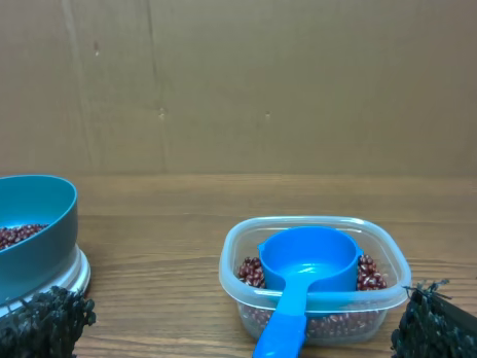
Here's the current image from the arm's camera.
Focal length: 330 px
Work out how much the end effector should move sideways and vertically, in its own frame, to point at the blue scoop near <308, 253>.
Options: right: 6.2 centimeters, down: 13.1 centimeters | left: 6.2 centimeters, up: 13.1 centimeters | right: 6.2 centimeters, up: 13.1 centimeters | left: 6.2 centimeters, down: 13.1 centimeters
right: 6.2 centimeters, down: 13.1 centimeters

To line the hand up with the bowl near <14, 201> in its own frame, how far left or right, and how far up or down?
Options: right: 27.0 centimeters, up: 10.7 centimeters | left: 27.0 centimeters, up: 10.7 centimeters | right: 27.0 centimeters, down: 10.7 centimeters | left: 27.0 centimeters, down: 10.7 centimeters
left: 27.0 centimeters, down: 10.7 centimeters

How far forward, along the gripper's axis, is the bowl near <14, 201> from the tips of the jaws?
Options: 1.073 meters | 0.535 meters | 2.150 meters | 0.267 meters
0.267 meters

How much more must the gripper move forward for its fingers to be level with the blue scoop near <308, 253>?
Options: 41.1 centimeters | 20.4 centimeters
20.4 centimeters

